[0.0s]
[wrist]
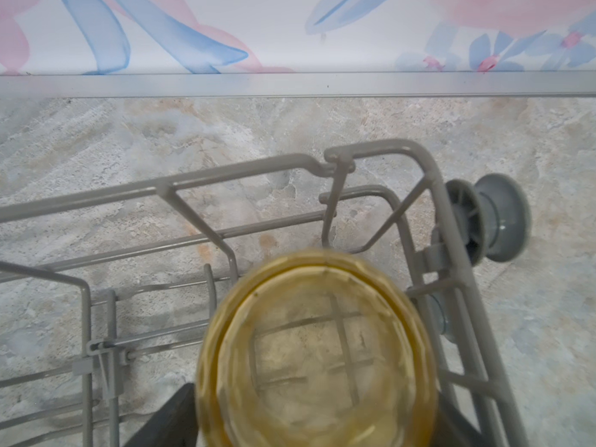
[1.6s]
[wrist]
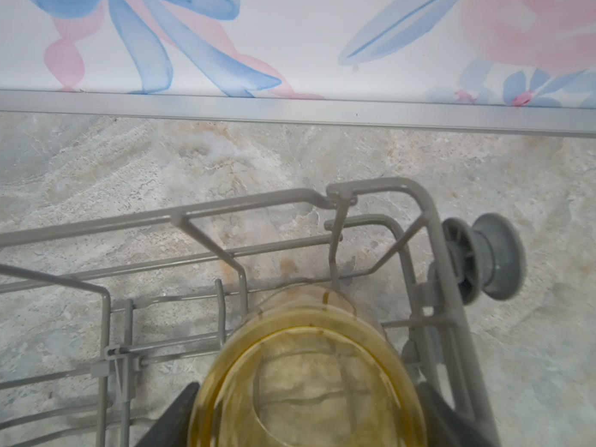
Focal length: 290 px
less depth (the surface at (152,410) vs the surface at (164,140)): The surface at (152,410).
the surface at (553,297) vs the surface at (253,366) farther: The surface at (553,297).
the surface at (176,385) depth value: 16.8cm.
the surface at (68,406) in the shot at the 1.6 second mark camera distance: 16.8cm.
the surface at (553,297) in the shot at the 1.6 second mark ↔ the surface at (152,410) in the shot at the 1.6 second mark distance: 24.9cm.
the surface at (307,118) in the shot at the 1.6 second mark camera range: 23.3cm.
